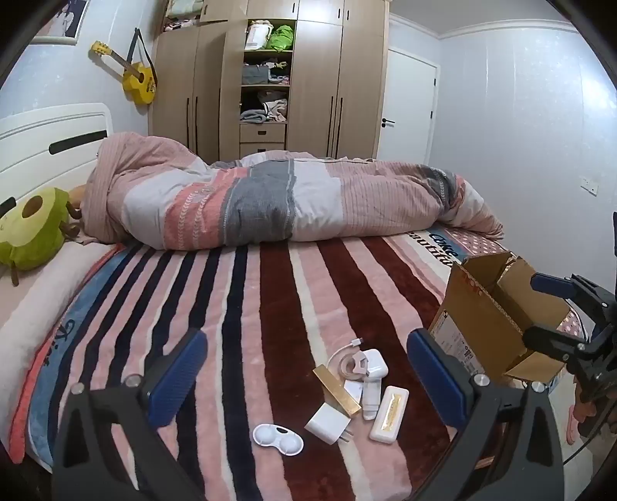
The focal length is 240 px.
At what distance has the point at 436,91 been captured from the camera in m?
2.140

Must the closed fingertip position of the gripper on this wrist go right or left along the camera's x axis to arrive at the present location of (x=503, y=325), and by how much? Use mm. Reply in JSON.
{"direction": "right", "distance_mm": 214}

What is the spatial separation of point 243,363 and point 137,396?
0.294 meters

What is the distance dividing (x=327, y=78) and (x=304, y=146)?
68.9 cm

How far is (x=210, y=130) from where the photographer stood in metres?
1.732

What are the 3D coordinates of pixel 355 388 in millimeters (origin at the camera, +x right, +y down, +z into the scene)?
(67, 178, 292)

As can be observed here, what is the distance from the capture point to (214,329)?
37.0cm

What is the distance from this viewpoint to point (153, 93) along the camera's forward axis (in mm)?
1335

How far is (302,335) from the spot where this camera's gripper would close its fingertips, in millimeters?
262

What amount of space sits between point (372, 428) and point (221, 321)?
0.298m

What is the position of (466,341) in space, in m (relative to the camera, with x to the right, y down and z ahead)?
(0.215, 0.110, 0.256)

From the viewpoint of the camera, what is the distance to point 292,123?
182.5 cm

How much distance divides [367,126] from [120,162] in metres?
2.040

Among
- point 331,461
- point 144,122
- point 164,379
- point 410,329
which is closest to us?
point 164,379

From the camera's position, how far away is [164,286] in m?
0.461

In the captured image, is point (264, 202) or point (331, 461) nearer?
point (331, 461)

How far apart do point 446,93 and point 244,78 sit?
2361 mm

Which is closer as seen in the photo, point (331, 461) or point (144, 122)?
point (331, 461)

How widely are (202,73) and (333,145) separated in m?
1.395

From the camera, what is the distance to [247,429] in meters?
0.239

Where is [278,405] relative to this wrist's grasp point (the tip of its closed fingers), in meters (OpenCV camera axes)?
(-0.040, 0.160, 0.143)

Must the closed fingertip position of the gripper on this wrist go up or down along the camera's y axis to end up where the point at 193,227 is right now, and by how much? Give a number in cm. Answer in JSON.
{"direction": "up", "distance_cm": 11.8}

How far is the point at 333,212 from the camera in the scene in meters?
0.629

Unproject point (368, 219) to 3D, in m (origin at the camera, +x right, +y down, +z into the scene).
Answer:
(0.175, -0.120, 0.668)

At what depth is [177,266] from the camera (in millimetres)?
531

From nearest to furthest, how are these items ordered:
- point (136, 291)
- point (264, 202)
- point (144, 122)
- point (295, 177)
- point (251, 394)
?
point (251, 394)
point (136, 291)
point (264, 202)
point (295, 177)
point (144, 122)

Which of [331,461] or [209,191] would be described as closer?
[331,461]
